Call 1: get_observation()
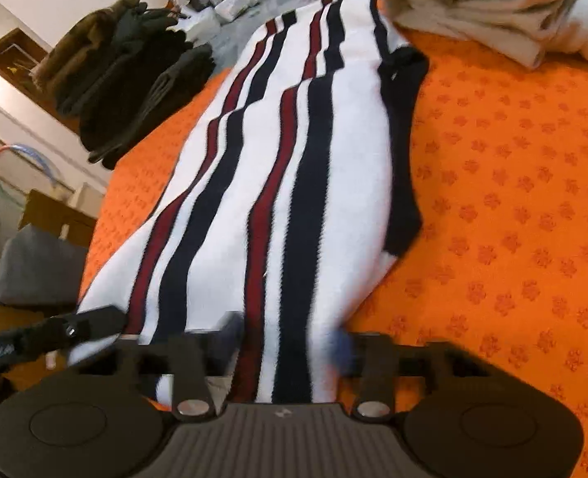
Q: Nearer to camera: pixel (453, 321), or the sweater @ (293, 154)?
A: Pixel (453, 321)
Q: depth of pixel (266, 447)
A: 4.5 centimeters
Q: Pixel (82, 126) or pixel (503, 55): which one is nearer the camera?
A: Pixel (503, 55)
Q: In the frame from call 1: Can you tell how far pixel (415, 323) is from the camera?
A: 15.1 centimeters
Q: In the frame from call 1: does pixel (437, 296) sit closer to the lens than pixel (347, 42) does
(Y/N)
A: Y
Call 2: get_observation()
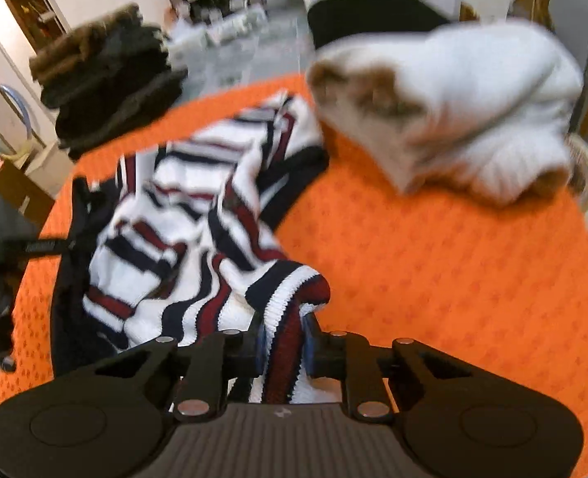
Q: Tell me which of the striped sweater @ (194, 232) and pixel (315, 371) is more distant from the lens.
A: The striped sweater @ (194, 232)
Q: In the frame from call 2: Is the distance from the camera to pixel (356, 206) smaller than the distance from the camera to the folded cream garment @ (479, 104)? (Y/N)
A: N
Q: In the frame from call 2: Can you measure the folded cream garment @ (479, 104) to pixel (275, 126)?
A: 24.2 centimeters
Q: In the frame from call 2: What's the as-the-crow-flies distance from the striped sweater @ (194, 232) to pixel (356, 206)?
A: 16.3 centimeters
